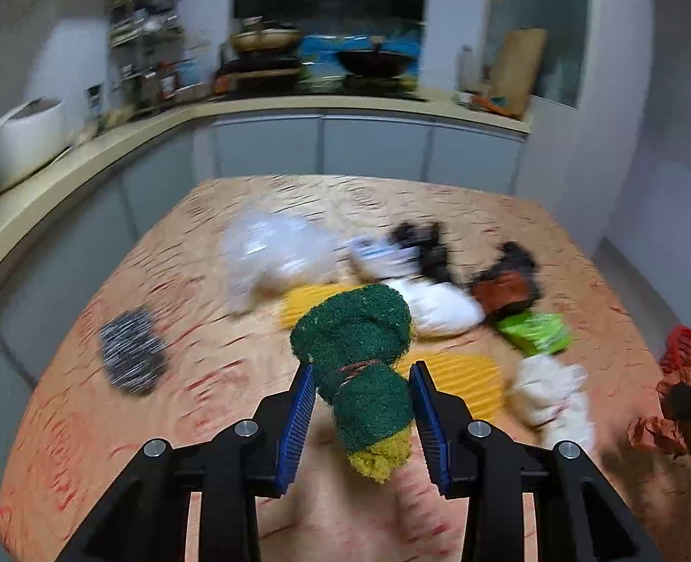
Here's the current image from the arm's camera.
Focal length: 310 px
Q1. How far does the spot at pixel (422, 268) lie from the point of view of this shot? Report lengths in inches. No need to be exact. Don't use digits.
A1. Twelve inches.

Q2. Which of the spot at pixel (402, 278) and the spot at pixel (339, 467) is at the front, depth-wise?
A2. The spot at pixel (339, 467).

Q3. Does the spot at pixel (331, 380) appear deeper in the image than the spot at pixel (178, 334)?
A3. Nope.

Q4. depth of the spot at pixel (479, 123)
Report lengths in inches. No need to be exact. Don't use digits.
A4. Thirty-six inches.

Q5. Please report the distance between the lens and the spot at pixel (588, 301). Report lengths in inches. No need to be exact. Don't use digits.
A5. Eleven inches.

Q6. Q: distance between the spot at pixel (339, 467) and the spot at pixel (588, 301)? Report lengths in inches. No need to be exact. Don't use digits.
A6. Thirteen inches.

